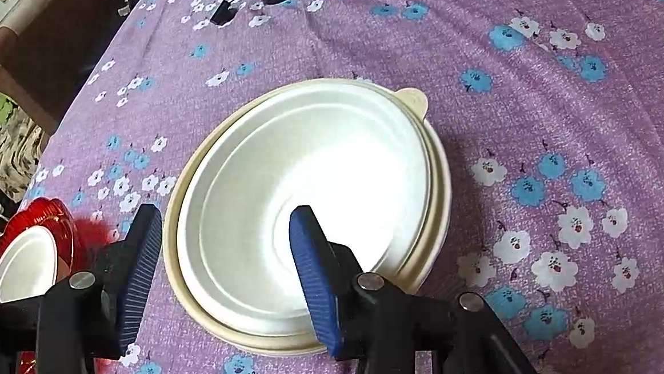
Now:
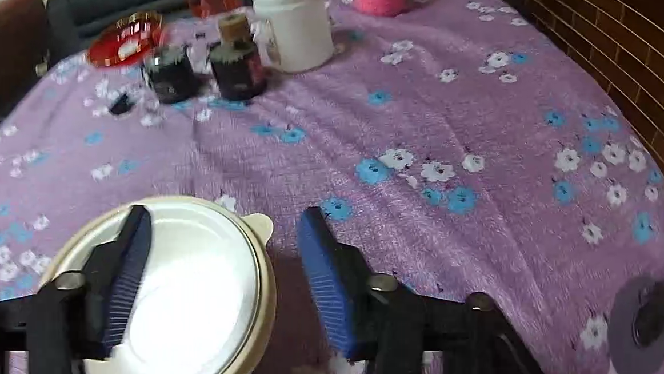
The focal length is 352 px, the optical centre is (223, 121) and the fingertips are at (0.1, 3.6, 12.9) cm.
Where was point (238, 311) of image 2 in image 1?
[409, 188]
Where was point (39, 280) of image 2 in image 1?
[166, 202]
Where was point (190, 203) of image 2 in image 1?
[330, 83]
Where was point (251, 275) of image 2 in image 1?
[417, 147]
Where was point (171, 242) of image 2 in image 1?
[310, 132]
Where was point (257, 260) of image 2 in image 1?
[419, 130]
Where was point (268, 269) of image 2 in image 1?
[434, 138]
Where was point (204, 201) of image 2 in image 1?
[345, 80]
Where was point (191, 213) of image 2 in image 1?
[332, 93]
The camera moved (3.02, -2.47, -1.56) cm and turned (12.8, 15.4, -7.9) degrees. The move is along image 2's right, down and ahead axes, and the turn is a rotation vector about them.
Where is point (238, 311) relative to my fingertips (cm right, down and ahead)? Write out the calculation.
In image 1: (409, 188)
Lens distortion: too large to triangulate
Depth by eye ~ 15.2 cm
Right of the camera ~ 0.7 cm
Down from the camera ~ 9.2 cm
From the fingertips = (right, down, depth) - fingertips = (0.7, 9.2, 15.2) - (0.1, 3.6, 12.9) = (0.6, 5.6, 2.3) cm
Is that point where the fingertips would close? no
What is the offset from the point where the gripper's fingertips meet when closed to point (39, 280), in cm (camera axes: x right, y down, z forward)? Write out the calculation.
In image 1: (166, 202)
Lens distortion: too large to triangulate
Depth by eye ~ 26.2 cm
Right of the camera ~ -16.6 cm
Down from the camera ~ 14.3 cm
From the fingertips = (right, down, depth) - fingertips = (-16.6, 14.3, 26.2) - (0.1, 3.6, 12.9) = (-16.7, 10.7, 13.3) cm
Is that point where the fingertips would close? no
